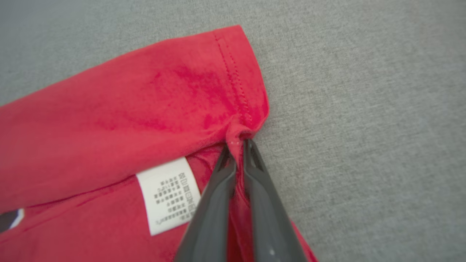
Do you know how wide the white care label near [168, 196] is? Somewhere near 2.7 centimeters.
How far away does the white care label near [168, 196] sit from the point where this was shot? The depth is 8.6 centimeters.
